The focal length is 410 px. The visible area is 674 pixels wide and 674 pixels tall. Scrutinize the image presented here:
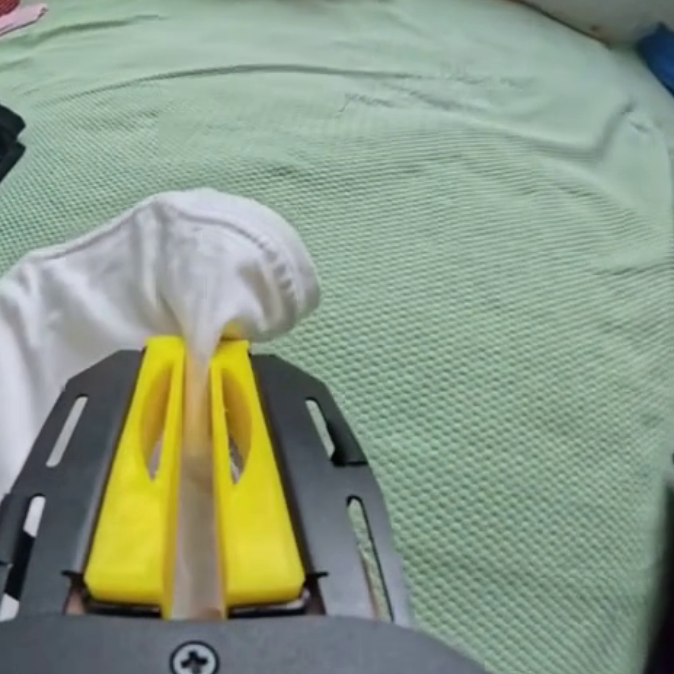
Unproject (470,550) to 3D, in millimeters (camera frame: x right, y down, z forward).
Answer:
(86, 122, 222)

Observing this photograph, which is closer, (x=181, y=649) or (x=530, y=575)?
(x=181, y=649)

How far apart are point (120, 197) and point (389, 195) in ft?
0.772

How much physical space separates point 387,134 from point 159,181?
0.745 ft

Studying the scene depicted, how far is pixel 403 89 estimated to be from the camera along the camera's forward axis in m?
0.476

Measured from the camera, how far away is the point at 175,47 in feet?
1.527

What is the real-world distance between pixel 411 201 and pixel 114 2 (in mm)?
772

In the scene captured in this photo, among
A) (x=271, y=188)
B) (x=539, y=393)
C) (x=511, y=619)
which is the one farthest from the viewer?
(x=271, y=188)

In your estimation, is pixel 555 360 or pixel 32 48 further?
pixel 32 48

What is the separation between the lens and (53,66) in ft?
1.424

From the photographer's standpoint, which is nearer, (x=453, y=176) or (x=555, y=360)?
(x=555, y=360)

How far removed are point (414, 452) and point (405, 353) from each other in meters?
0.065

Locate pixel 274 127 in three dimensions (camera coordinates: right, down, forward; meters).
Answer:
(-0.051, -0.207, 0.372)

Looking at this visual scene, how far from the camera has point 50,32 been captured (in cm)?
49.8

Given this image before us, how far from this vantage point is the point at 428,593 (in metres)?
0.208

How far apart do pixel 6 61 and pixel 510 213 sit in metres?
0.795

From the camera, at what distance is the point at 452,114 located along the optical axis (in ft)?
1.476

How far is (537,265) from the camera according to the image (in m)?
0.335

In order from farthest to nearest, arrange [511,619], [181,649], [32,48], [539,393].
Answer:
[32,48] → [539,393] → [511,619] → [181,649]

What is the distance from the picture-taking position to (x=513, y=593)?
0.214 m

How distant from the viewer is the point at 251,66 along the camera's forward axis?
44.3 centimetres

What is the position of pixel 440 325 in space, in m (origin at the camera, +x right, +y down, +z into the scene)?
(0.073, -0.009, 0.289)

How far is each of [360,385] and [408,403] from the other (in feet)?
0.108
